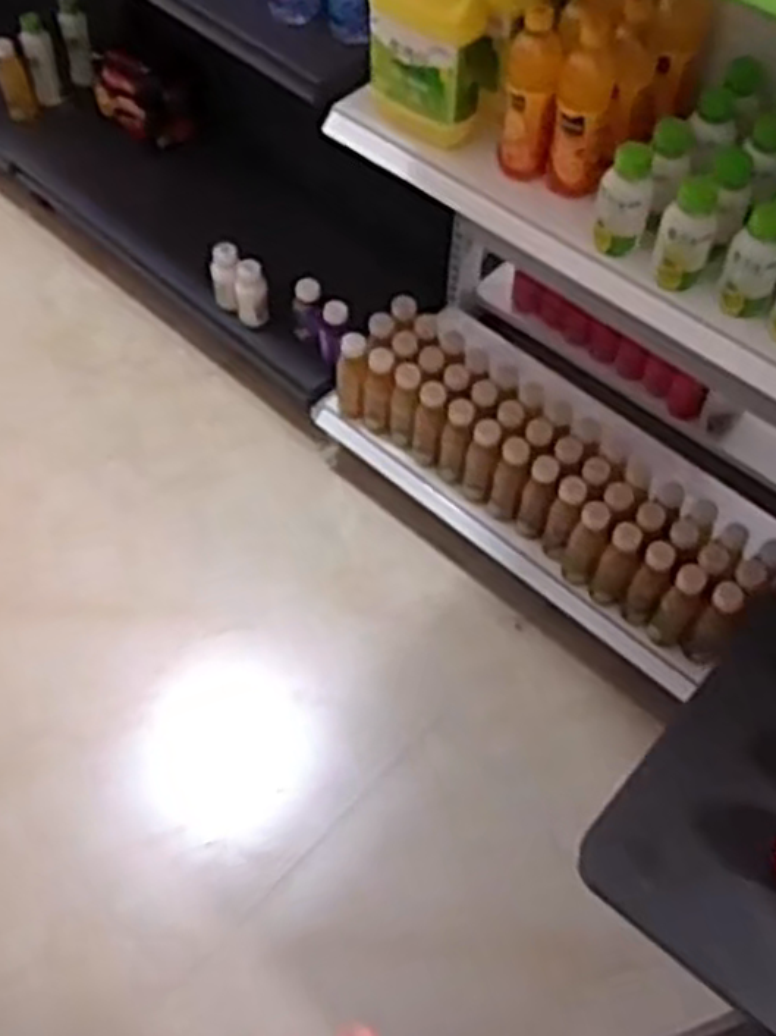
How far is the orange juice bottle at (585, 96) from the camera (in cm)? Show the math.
Edge pixels: (595, 20), (569, 198)
Real span ≈ 21.1 cm
Span in the image = √((595 − 569)² + (198 − 20)²) = 180 px
Focal length ≈ 1050 px
Depth = focal length × real span / span in the image = 1050 × 21.1 / 180 = 123.1 cm
